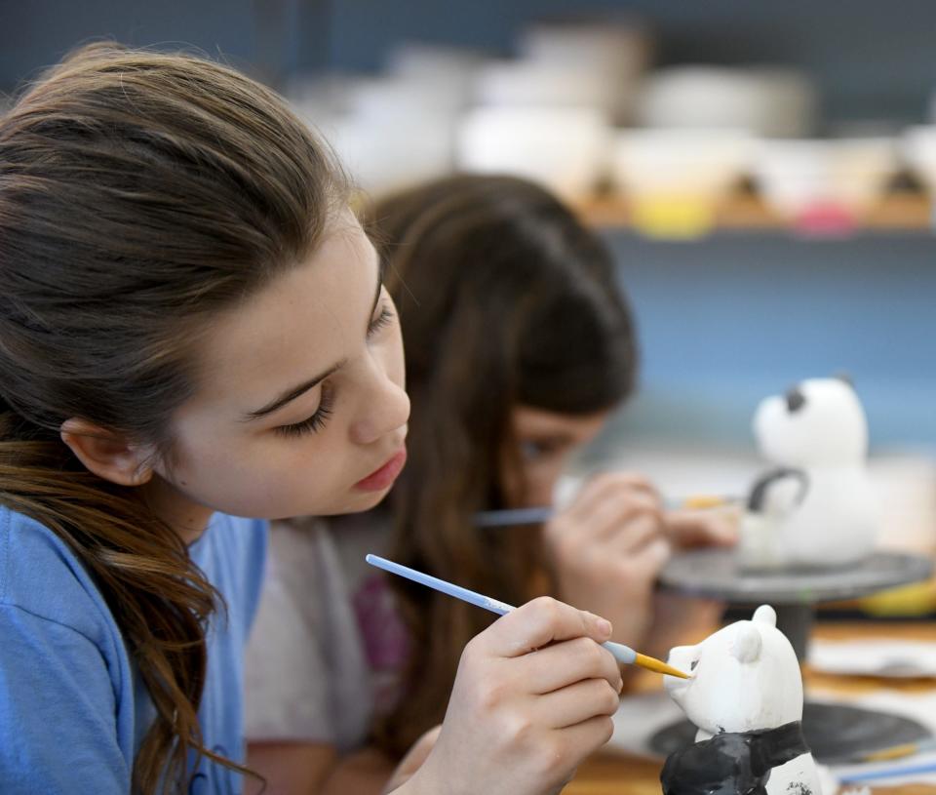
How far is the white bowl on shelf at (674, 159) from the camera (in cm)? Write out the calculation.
Edge pixels: (611, 163), (749, 163)
Actual size ≈ 13.6 cm
Apparent size = 749 − 611 = 138 px
Focal length ≈ 2460 px
Distance from the camera = focal length × actual size / apparent size = 2460 × 13.6 / 138 = 242.4 cm
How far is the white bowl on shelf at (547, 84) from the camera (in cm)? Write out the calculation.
Edge pixels: (478, 80), (617, 92)
Actual size ≈ 14.1 cm
Apparent size = √((617 − 478)² + (92 − 80)²) = 140 px
Distance from the camera = focal length × actual size / apparent size = 2460 × 14.1 / 140 = 247.8 cm
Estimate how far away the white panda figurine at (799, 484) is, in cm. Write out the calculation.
Edge pixels: (809, 378), (809, 566)
Actual size ≈ 11.4 cm
Apparent size = 566 − 378 = 188 px
Distance from the camera = focal length × actual size / apparent size = 2460 × 11.4 / 188 = 149.2 cm
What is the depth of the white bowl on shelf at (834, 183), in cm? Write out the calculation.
Edge pixels: (752, 169), (896, 165)
Actual size ≈ 13.9 cm
Apparent size = √((896 − 752)² + (169 − 165)²) = 144 px
Distance from the camera = focal length × actual size / apparent size = 2460 × 13.9 / 144 = 237.5 cm
